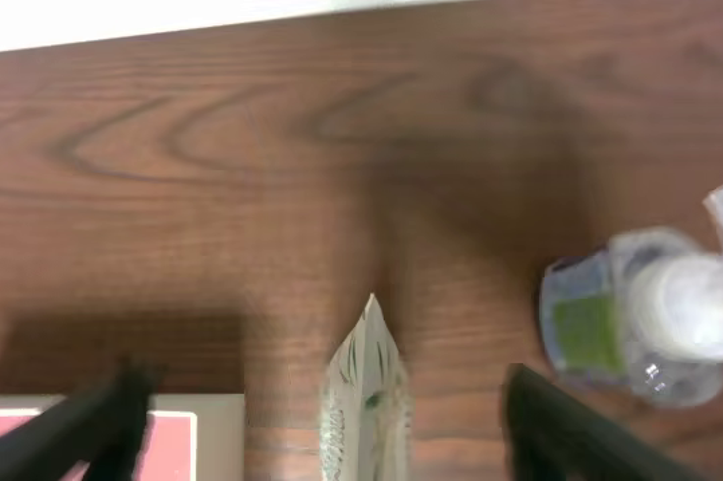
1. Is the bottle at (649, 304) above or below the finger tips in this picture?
The bottle at (649, 304) appears above the finger tips in the picture.
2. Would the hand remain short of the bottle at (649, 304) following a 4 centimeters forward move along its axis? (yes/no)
Yes
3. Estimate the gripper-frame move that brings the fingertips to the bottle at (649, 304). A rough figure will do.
Move 13 centimeters to the right, 3 centimeters down and 8 centimeters forward.
